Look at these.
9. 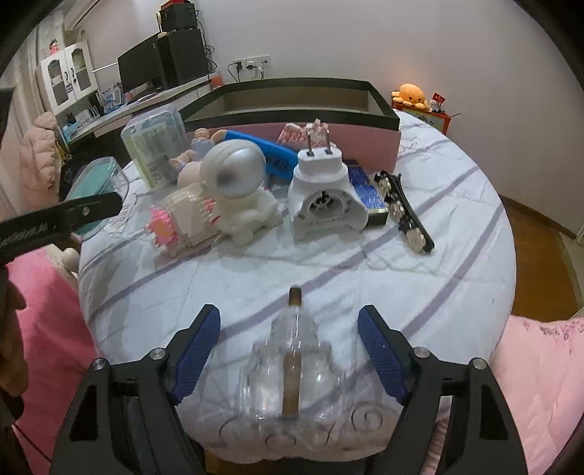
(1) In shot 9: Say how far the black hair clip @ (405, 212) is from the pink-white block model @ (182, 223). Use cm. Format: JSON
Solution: {"answer_cm": 16.4}
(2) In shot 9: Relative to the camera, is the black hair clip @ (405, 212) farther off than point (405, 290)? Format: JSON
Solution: {"answer": true}
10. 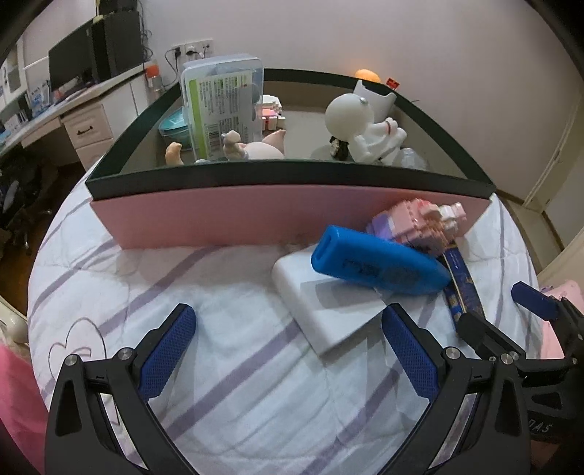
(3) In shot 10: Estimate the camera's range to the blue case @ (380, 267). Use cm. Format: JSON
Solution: {"answer_cm": 8.9}
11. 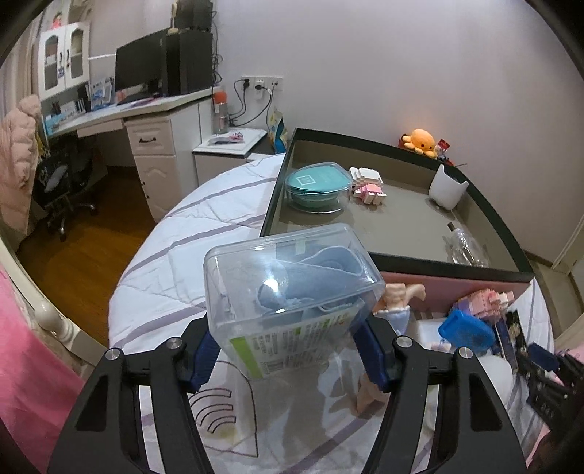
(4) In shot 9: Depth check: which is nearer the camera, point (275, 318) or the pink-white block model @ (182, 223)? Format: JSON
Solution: {"answer": "point (275, 318)"}
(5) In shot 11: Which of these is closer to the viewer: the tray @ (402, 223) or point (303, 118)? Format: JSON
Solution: {"answer": "tray @ (402, 223)"}
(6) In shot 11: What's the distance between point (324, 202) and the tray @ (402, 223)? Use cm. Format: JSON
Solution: {"answer_cm": 10.2}
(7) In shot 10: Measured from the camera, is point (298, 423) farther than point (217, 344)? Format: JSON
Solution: {"answer": false}
